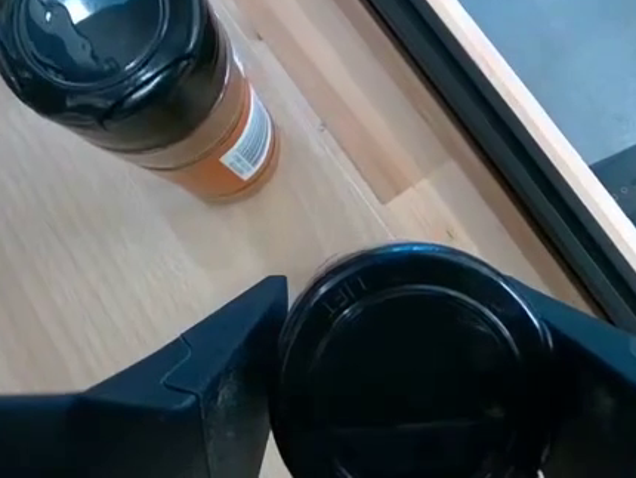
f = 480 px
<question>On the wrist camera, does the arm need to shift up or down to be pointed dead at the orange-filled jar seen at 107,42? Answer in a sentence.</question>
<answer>Shift up, then it points at the orange-filled jar seen at 107,42.</answer>
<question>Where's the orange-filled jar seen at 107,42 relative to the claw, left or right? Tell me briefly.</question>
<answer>Left, judging by the image.</answer>
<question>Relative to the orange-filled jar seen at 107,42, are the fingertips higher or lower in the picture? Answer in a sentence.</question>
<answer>The fingertips are lower in the picture.</answer>
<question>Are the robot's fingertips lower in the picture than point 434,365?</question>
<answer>No.</answer>
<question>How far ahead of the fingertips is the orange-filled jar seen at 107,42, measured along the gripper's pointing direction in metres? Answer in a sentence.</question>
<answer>It's 0.006m.</answer>
